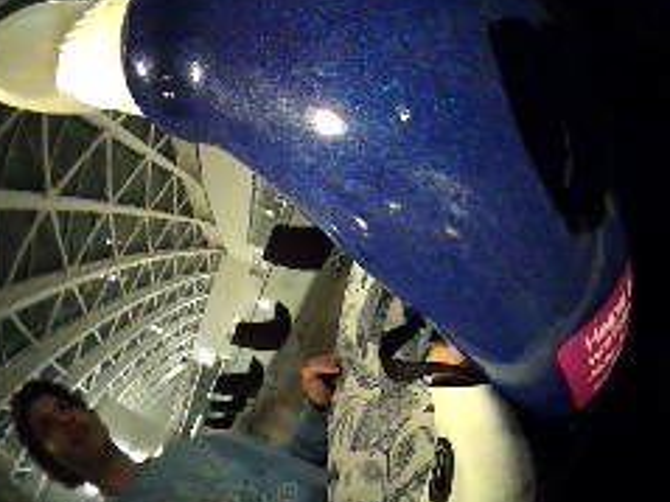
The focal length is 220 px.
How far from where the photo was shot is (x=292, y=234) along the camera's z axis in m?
2.395

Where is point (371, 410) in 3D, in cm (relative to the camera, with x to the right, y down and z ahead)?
(6.0, 20.7, 25.1)

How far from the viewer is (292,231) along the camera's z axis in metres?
2.393

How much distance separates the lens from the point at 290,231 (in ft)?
7.807

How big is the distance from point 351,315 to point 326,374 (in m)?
0.136

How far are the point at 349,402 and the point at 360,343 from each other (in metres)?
0.100

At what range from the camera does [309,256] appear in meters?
2.557

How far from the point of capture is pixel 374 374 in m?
0.291

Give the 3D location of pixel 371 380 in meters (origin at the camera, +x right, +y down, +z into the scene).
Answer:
(0.060, 0.181, 0.288)

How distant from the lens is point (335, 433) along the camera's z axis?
0.289 metres

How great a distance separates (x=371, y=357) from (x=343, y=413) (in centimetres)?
10.3

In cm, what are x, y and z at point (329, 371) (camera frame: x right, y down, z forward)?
(0.0, 20.6, 34.9)

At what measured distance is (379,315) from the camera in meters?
0.283

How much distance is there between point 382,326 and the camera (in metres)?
0.283

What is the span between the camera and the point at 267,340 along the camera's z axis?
2975mm
